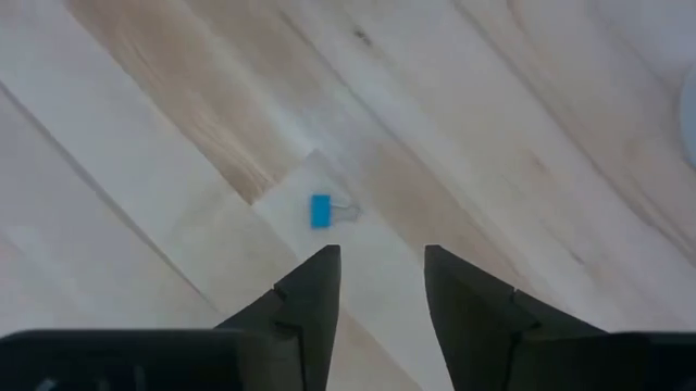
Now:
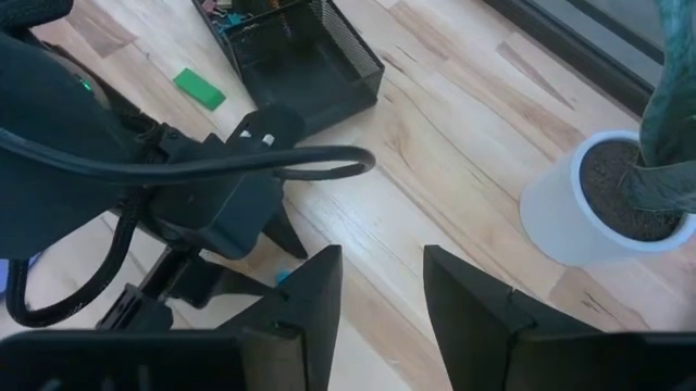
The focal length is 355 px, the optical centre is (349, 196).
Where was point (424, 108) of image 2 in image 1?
out of view
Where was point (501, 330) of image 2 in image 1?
on the gripper
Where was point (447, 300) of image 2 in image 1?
on the gripper
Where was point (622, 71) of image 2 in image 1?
out of view
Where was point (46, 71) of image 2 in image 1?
moved
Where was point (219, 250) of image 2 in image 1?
moved
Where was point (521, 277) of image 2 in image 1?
[670, 208]
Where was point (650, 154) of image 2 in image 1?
out of view
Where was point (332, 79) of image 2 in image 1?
out of view
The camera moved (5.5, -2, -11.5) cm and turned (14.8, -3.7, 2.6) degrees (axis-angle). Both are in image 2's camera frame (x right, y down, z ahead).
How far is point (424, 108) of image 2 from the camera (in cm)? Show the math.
In image 1: out of view, so can't triangulate
Depth ≈ 35.1 cm
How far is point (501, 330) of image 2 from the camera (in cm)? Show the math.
In image 1: it moves with the camera, so can't triangulate
Depth ≈ 6.2 cm
